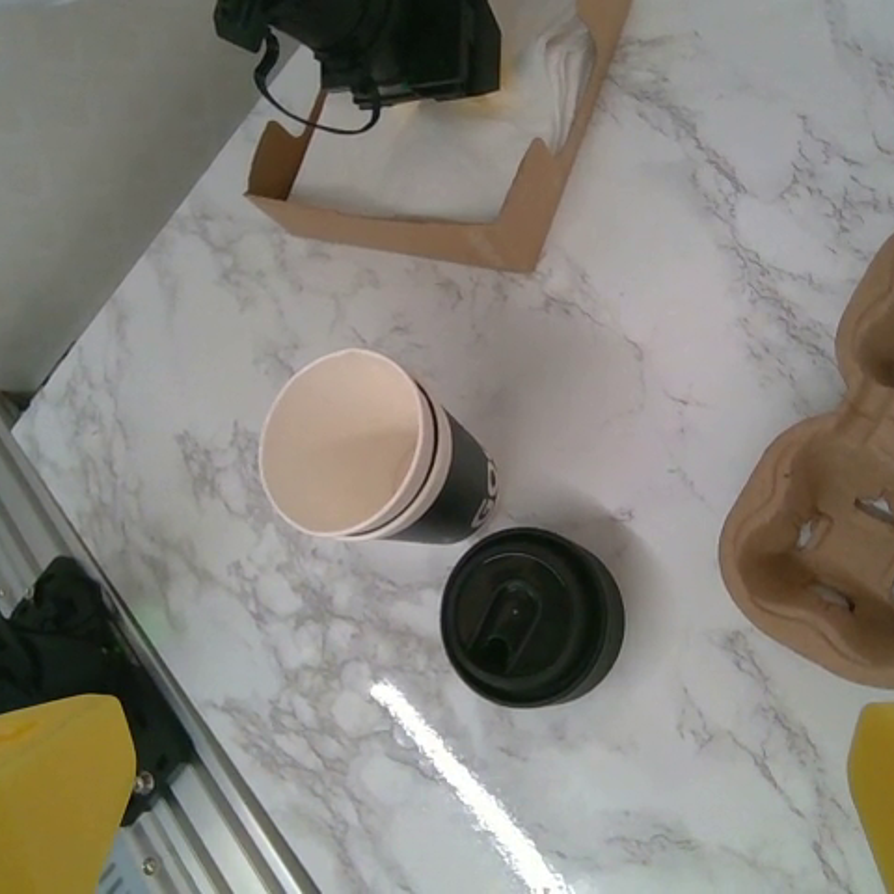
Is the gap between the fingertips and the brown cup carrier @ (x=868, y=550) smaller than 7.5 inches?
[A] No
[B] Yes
A
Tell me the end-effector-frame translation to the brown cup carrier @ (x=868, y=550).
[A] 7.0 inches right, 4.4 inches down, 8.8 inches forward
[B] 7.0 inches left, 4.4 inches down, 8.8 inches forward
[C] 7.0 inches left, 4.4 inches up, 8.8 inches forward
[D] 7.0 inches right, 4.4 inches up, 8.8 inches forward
A
